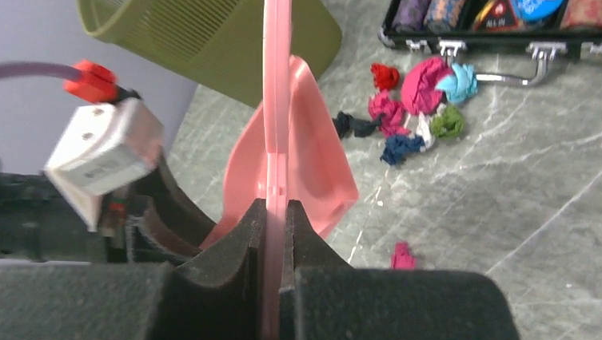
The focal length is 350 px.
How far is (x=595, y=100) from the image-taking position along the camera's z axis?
347mm

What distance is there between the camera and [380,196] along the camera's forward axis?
17.82 inches

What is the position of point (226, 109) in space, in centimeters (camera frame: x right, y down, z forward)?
(-15.0, -12.1, 68.9)

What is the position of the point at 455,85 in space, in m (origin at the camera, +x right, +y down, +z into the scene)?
(0.180, -0.099, 0.406)

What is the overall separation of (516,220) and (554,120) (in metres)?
0.112

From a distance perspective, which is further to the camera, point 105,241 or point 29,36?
point 29,36

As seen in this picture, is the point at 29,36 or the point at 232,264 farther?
the point at 29,36

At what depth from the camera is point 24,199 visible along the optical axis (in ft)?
0.693

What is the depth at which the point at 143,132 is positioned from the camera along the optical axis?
7.15 inches

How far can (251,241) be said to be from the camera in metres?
0.096

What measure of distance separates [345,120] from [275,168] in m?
0.368

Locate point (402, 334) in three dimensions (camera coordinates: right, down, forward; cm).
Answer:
(0.9, 1.4, 3.1)

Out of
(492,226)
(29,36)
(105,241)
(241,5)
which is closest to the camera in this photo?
(105,241)

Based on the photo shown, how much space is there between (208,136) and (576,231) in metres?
0.596

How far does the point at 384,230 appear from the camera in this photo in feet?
1.442

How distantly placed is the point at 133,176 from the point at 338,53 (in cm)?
44.8

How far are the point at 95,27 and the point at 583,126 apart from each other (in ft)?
1.812

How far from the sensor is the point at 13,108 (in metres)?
0.580

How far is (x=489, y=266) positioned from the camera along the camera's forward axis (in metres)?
0.364

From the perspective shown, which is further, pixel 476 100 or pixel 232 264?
pixel 476 100

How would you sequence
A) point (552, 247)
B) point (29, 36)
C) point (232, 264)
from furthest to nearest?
1. point (29, 36)
2. point (552, 247)
3. point (232, 264)

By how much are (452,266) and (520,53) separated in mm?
249

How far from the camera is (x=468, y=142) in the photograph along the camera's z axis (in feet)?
1.336
